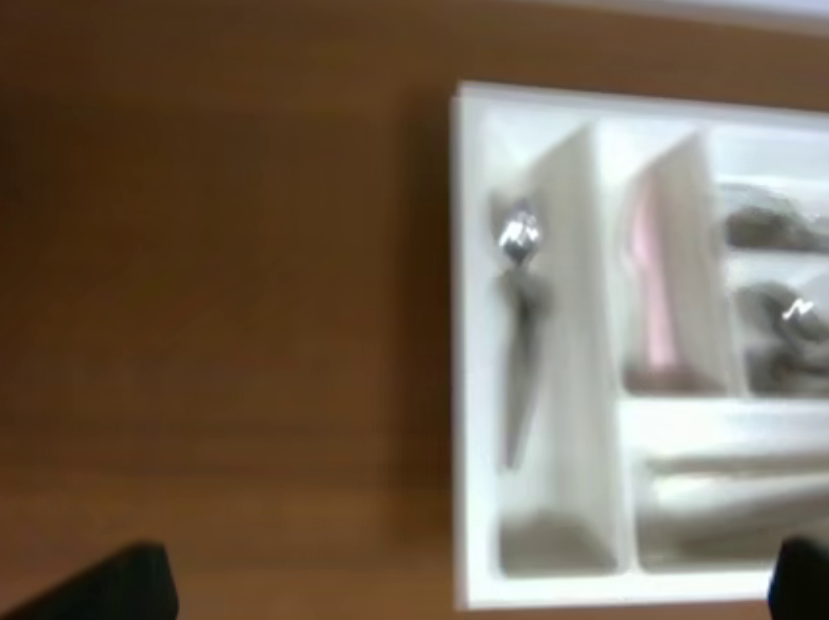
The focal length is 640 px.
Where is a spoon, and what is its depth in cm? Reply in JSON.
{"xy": [517, 236], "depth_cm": 45.1}
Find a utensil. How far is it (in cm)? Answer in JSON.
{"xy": [769, 223], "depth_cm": 48.8}
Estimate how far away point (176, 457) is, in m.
0.379
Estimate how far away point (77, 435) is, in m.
0.375
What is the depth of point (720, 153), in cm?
47.5
